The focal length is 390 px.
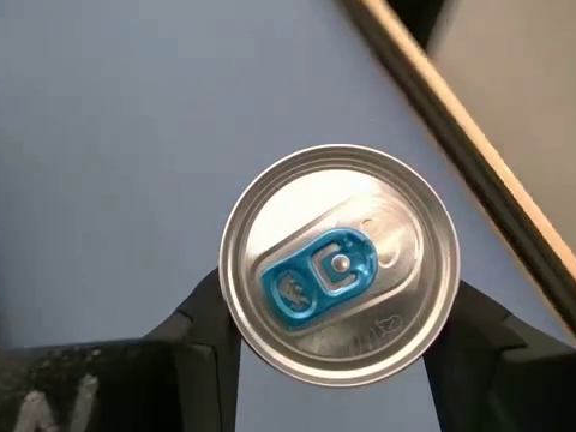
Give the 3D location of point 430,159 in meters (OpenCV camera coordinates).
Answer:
(0.137, -0.055, 0.369)

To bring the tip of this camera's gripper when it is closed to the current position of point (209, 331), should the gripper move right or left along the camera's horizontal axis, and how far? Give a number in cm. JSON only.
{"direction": "left", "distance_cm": 2.8}

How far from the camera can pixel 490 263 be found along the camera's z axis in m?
0.336

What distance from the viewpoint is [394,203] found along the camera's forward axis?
90 mm

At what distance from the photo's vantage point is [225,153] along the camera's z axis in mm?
386

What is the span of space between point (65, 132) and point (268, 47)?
0.754ft

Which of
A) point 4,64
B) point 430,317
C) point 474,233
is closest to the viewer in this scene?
point 430,317

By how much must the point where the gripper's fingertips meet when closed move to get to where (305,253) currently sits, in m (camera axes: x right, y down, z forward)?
(-0.010, -0.010, -0.023)

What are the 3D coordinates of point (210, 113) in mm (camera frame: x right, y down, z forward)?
(-79, -105, 400)

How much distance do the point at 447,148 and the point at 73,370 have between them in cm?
38.4

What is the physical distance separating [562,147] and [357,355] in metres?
1.340

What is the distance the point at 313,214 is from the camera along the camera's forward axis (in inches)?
3.52

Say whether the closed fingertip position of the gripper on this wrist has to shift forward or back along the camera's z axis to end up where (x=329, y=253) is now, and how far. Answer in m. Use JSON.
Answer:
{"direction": "back", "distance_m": 0.022}

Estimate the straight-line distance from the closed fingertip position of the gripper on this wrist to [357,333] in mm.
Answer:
25

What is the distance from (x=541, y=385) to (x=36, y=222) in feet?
1.396

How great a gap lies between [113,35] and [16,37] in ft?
0.368

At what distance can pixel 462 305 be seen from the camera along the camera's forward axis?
0.082 metres

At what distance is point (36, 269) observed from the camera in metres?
0.363

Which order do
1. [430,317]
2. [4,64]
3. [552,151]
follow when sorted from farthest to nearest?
[552,151] → [4,64] → [430,317]

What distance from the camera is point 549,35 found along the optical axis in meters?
1.238

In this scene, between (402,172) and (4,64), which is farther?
(4,64)

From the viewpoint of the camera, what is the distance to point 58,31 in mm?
443

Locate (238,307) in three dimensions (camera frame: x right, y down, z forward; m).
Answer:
(-0.011, 0.020, 0.085)

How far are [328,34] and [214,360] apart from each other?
0.415 meters

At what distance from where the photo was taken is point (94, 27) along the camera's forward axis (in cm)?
44.2

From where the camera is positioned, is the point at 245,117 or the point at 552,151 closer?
the point at 245,117

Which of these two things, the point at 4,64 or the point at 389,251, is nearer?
the point at 389,251
